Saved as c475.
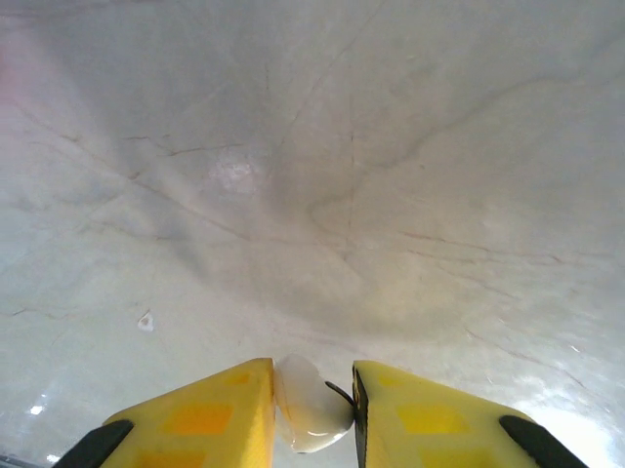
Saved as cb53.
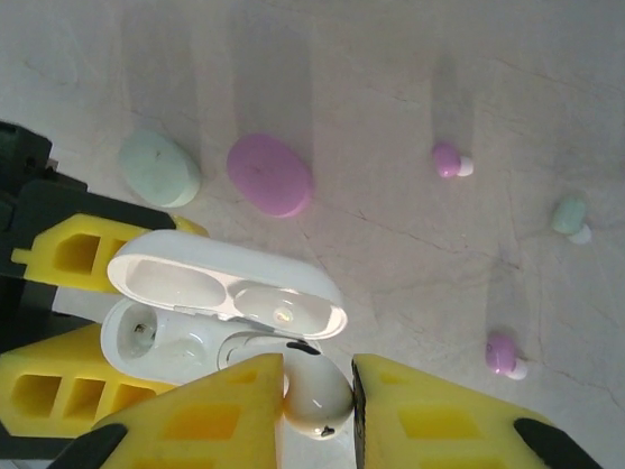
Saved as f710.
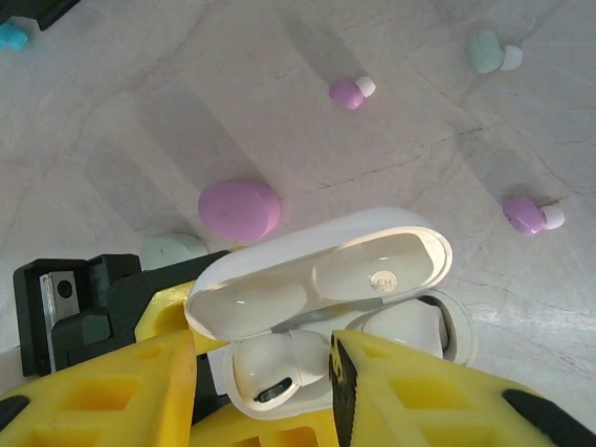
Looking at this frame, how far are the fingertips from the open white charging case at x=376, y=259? 33 mm
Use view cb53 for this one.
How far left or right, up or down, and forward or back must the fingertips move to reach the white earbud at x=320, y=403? right by 0 mm, then down by 1 mm, then back by 5 mm
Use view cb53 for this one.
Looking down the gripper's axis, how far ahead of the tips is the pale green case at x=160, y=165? 208 mm
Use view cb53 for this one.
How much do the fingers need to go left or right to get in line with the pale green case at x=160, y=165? left by 103 mm
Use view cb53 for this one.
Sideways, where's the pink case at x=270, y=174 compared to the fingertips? left by 28 mm
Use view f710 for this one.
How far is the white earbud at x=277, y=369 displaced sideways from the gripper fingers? right by 4 mm
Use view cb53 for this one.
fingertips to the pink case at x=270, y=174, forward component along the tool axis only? 188 mm
